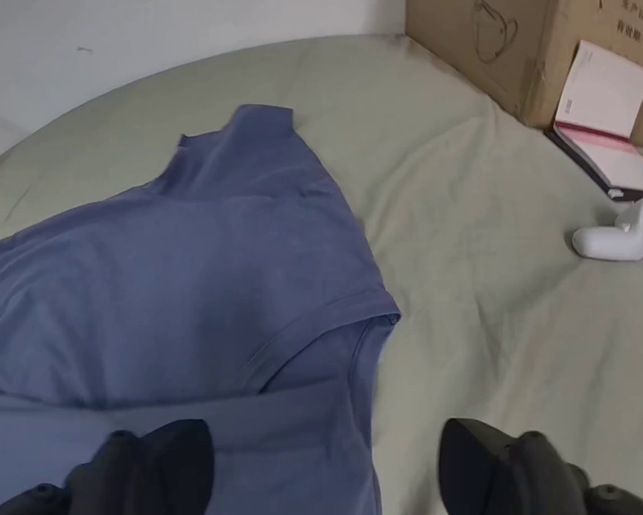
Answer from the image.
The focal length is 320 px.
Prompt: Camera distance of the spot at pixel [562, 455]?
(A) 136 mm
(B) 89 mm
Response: (A)

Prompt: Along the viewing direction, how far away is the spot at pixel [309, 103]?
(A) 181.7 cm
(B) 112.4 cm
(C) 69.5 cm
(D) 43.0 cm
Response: (D)

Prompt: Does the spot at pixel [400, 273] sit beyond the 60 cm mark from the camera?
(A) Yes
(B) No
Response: (B)

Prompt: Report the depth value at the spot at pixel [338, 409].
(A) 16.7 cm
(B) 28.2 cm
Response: (A)

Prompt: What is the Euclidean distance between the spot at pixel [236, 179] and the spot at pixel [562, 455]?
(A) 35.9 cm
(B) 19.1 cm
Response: (A)

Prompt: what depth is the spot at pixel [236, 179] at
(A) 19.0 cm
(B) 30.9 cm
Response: (B)

